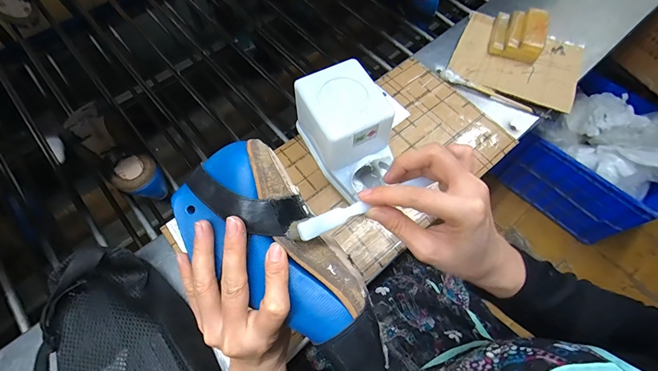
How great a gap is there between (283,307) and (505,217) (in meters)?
1.37

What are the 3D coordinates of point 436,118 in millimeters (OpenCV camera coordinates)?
(176, -110, 532)

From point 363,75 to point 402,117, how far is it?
0.432 ft

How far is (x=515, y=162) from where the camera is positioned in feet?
4.11

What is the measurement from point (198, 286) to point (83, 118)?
0.46 meters

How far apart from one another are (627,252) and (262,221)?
1651 mm

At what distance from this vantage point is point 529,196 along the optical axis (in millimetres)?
1318

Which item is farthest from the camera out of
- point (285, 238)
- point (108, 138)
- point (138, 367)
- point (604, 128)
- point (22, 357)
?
point (604, 128)

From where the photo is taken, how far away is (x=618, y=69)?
1198 mm

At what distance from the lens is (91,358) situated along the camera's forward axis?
1.045 ft

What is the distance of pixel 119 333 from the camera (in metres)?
0.33

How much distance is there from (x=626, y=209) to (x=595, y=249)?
1.078ft

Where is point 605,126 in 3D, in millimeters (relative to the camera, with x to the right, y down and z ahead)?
(928, -197, 1090)

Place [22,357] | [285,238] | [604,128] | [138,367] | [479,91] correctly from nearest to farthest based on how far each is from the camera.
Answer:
[285,238] < [138,367] < [22,357] < [479,91] < [604,128]

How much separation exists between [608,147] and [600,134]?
1.88 inches

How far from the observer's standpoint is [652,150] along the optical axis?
3.476ft

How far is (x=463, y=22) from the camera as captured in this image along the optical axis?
63.6 centimetres

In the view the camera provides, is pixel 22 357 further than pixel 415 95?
No

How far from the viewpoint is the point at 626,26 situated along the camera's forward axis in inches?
26.29

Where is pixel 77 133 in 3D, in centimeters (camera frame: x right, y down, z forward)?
(-39.1, -8.1, 50.5)

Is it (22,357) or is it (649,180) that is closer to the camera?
(22,357)

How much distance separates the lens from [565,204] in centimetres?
121.7

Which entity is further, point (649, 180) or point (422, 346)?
point (649, 180)
